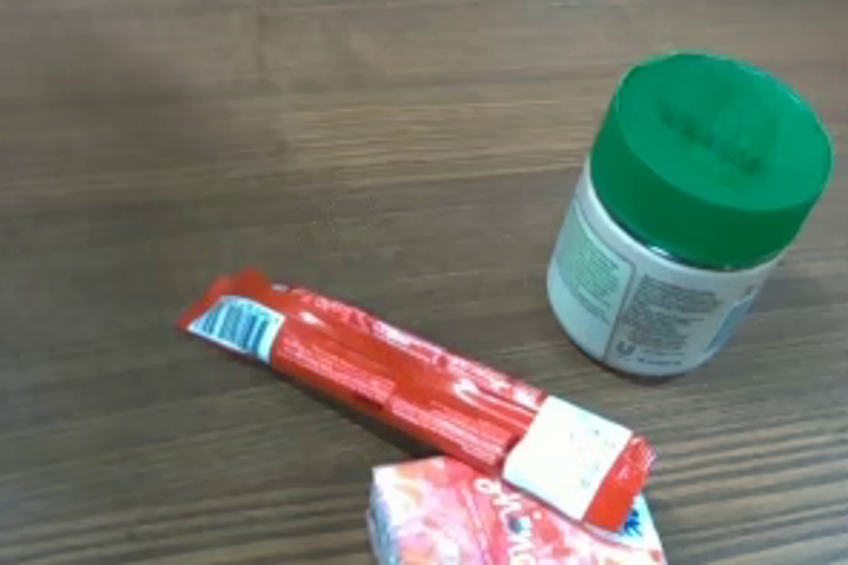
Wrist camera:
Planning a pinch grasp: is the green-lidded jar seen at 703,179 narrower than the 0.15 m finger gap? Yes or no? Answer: yes
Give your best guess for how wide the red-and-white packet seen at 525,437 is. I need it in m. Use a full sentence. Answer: To grasp the red-and-white packet seen at 525,437, the gripper must open about 0.025 m.
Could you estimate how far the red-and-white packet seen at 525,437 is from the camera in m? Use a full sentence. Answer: The distance from the camera to the red-and-white packet seen at 525,437 is 0.252 m.
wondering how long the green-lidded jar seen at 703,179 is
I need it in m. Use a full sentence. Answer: Judging from the image, the green-lidded jar seen at 703,179 is about 0.101 m long.
